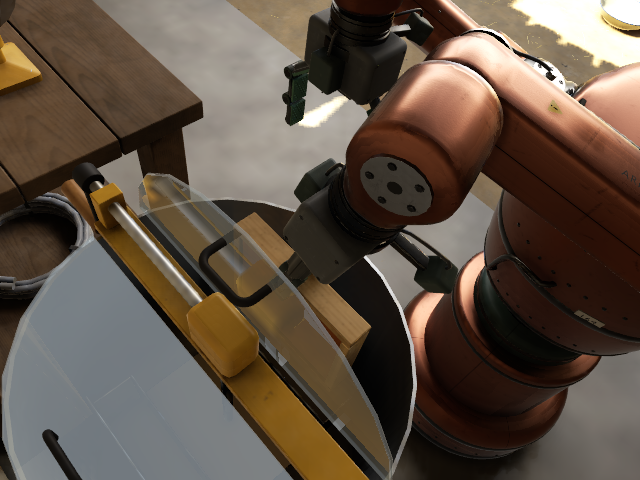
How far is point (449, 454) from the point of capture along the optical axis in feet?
4.80

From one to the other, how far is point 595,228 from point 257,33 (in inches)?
95.76

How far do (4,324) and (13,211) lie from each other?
0.34 m

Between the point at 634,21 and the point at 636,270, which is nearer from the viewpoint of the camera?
the point at 636,270

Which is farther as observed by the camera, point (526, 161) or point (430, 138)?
point (526, 161)

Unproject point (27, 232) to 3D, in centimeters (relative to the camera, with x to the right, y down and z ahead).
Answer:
(-84.1, -2.2, 144.4)

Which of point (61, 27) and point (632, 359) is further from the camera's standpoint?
point (632, 359)

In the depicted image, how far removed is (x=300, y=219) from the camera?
1.228 feet

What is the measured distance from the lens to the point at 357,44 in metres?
0.49

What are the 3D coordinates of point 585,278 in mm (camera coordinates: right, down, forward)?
(393, 57, 743)

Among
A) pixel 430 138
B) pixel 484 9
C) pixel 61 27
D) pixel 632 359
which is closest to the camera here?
pixel 430 138

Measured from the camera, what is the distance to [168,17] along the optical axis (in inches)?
97.26

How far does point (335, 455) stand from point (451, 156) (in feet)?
1.09

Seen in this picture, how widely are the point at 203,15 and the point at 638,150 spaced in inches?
100.77

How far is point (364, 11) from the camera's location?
18.34 inches

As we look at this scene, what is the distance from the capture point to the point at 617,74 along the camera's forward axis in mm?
737

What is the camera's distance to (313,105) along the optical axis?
7.364 feet

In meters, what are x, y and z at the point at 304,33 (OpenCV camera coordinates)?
(-0.079, -1.046, 2.544)

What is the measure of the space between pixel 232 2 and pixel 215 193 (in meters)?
1.29

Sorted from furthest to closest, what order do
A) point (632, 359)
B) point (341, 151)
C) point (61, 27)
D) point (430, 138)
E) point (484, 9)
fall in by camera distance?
1. point (484, 9)
2. point (341, 151)
3. point (632, 359)
4. point (61, 27)
5. point (430, 138)

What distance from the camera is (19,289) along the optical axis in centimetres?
127.5

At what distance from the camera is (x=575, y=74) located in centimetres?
265.5

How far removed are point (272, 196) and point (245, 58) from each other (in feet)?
2.76
